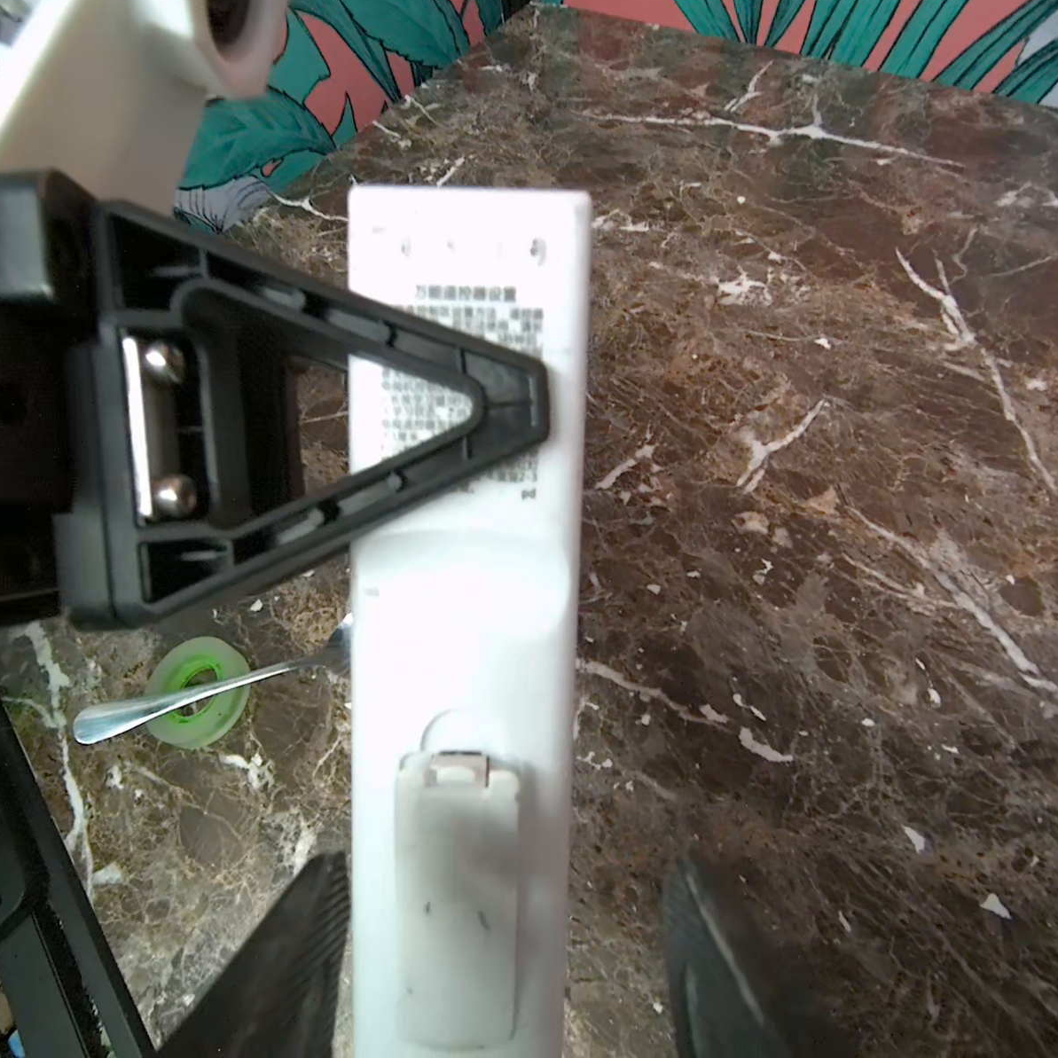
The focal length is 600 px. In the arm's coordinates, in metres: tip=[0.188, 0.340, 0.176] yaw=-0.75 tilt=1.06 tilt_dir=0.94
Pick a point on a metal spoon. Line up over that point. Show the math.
Metal spoon: pixel (246, 679)
Going straight down, the gripper lands at: (527, 903)
Gap right in the picture ≈ -0.155 m
Gap up in the picture ≈ 0.102 m
Picture right, in the arm's axes = (cos(yaw), sin(yaw)) = (cos(-0.75), sin(-0.75)) = (0.732, -0.682)
Picture up, in the arm's axes = (-sin(yaw), cos(yaw)) = (0.682, 0.732)
Move = gap right × picture right + gap up × picture up = -0.155 × (0.732, -0.682) + 0.102 × (0.682, 0.732) = (-0.044, 0.180) m
Goal = tip + move = (0.188, 0.340) + (-0.044, 0.180) = (0.144, 0.520) m
Distance to move = √((-0.044)² + 0.180²) = 0.185 m
Already lined up (within 0.02 m)? 0.185 ≥ 0.02, so no
